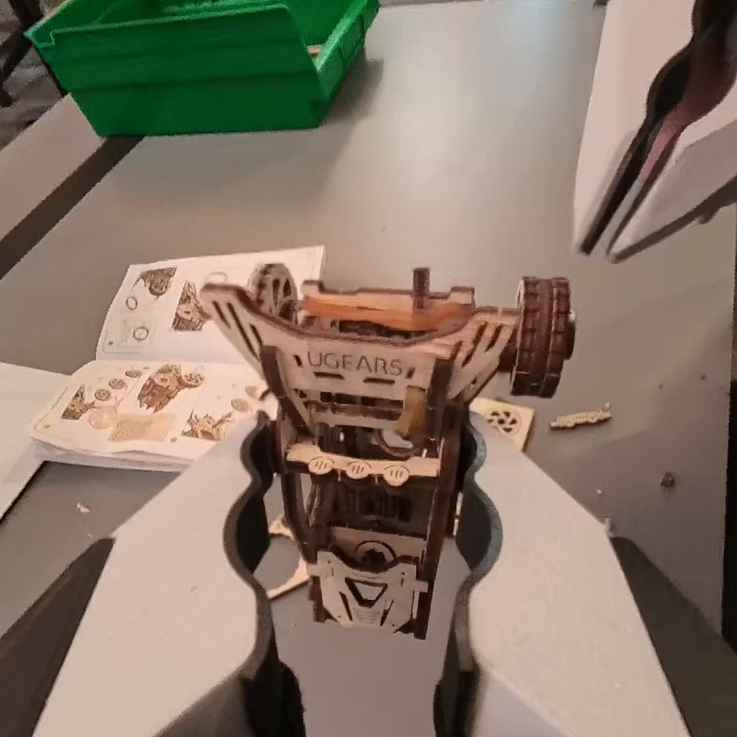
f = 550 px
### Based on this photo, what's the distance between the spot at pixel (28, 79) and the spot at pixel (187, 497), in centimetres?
about 365.9 cm

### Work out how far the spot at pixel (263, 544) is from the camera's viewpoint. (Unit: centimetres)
about 10.4 cm

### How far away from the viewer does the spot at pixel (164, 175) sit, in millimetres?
about 594 mm

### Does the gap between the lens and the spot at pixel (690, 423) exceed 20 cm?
yes

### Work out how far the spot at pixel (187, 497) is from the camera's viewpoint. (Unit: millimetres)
about 98 mm

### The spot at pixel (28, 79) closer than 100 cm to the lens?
no

